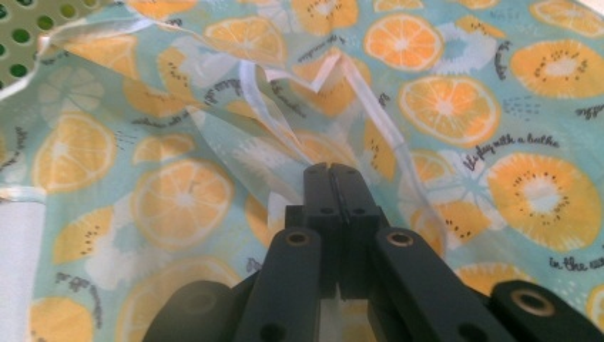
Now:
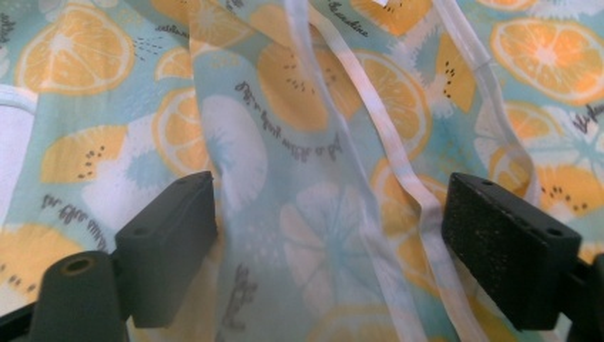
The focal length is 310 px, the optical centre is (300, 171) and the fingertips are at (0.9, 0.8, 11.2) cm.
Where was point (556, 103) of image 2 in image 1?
[450, 147]
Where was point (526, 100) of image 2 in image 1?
[426, 147]
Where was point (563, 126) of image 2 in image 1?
[454, 166]
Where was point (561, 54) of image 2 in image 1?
[457, 105]
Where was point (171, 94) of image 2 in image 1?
[145, 175]
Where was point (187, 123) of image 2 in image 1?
[157, 198]
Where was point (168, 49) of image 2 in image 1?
[142, 138]
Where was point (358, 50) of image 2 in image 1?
[298, 131]
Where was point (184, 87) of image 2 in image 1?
[155, 169]
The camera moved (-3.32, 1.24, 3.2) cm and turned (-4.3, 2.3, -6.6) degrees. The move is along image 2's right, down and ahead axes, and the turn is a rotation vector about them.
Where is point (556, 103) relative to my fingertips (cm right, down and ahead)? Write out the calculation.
In image 1: (450, 147)
Lens distortion: small
Without the rotation = (450, 147) rotated by (4.3, -2.3, 6.6) degrees = (439, 141)
Parallax in x = 439 - 556 = -117 px
Pixels from centre = 439 - 300 = 139 px
Depth = (focal length * move right - pixels from centre * move ahead) / parallax = (310 * (-3.32) - 139 * 3.2) / (-117) = (-1029.2 - 444.8) / (-117) = -1474 / (-117) = 12.6 cm
Right of the camera = (x - centre x) * depth / focal length = (556 - 300) * 12.6 / 310 = 10.4 cm
Down from the camera = (y - centre y) * depth / focal length = (103 - 171) * 12.6 / 310 = -2.8 cm
From the fingertips = (right, down, depth) - fingertips = (10.4, -2.8, 12.6) - (0.9, 0.8, 11.2) = (9.5, -3.6, 1.4) cm
Would closing now pinch that exact spot? no
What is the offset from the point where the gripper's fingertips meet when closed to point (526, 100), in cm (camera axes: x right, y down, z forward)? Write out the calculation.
In image 1: (426, 147)
Lens distortion: small
Without the rotation = (426, 147) rotated by (4.3, -2.3, 6.6) degrees = (416, 138)
Parallax in x = 416 - 526 = -110 px
Pixels from centre = 416 - 300 = 116 px
Depth = (focal length * move right - pixels from centre * move ahead) / parallax = (310 * (-3.32) - 116 * 3.2) / (-110) = (-1029.2 - 371.2) / (-110) = -1400.4 / (-110) = 12.7 cm
Right of the camera = (x - centre x) * depth / focal length = (526 - 300) * 12.7 / 310 = 9.3 cm
Down from the camera = (y - centre y) * depth / focal length = (100 - 171) * 12.7 / 310 = -2.9 cm
From the fingertips = (right, down, depth) - fingertips = (9.3, -2.9, 12.7) - (0.9, 0.8, 11.2) = (8.4, -3.7, 1.5) cm
Would closing now pinch that exact spot? no
